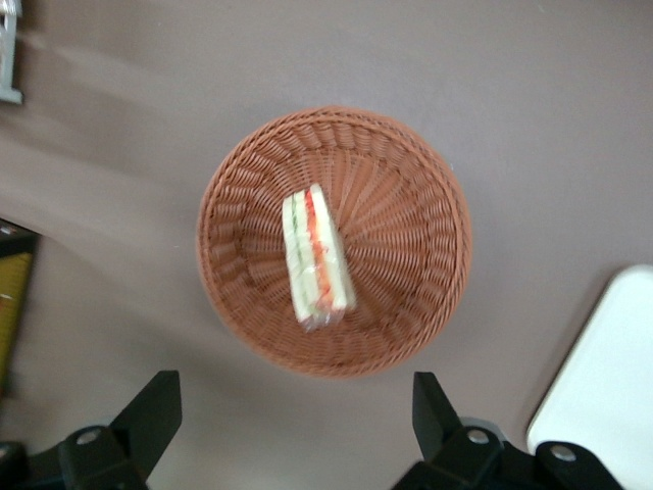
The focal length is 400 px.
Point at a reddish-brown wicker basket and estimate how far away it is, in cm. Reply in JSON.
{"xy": [395, 198], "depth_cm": 44.2}
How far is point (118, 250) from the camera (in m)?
0.495
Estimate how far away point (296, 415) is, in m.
0.521
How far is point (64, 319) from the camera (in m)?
0.519
